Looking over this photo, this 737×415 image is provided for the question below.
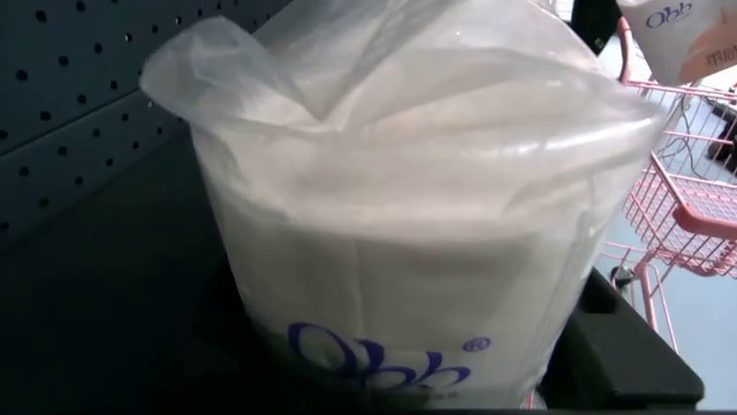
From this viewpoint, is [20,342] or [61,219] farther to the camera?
[61,219]

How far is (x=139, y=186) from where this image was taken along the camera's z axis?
0.285 metres

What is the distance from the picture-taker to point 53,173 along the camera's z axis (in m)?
0.250

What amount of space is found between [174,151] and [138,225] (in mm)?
84

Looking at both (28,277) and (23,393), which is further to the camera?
(28,277)

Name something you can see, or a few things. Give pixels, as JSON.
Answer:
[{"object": "pink cart", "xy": [691, 185]}]

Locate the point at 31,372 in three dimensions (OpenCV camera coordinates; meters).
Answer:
(-0.164, 0.077, 0.185)

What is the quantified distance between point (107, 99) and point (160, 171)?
60mm

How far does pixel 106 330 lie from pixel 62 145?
13.3 cm

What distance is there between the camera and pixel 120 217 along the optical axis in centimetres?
26.3

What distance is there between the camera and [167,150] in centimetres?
31.7

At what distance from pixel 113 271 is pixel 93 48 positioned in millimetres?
152

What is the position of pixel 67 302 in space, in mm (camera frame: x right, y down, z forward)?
(-170, 49, 213)

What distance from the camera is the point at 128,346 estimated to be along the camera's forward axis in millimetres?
197

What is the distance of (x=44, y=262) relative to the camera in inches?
9.11

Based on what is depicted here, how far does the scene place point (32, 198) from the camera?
24.2 centimetres

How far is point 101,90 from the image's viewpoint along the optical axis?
26.5 cm

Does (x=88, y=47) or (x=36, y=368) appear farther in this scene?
(x=88, y=47)
